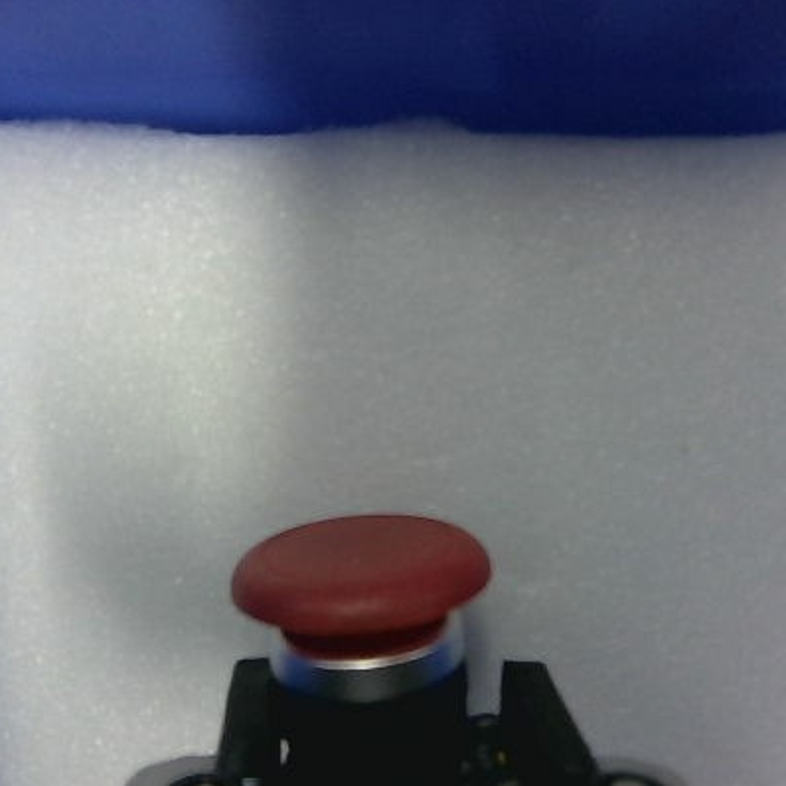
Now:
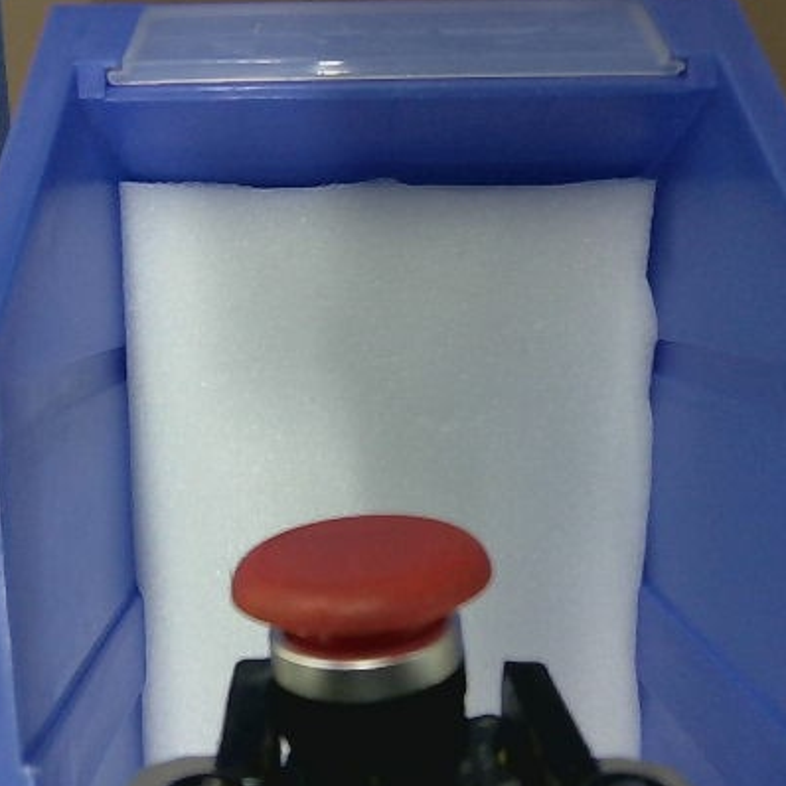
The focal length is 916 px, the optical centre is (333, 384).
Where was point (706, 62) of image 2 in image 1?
out of view
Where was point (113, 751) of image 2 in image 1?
out of view
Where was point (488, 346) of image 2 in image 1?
[619, 434]
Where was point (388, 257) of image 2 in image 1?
[430, 268]
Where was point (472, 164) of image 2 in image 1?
[596, 89]
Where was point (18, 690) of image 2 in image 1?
out of view
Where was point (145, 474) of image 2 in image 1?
out of view
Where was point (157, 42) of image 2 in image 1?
out of view
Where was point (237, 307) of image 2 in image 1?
[149, 359]
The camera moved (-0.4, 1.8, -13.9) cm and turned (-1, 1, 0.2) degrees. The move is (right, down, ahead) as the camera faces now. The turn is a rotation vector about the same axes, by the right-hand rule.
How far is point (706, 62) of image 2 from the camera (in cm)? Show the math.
Match in image 1: out of view, so can't triangulate
Depth by eye ≈ 25.1 cm
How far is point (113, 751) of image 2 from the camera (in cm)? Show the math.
Match in image 1: out of view, so can't triangulate
Depth by eye ≈ 27.8 cm
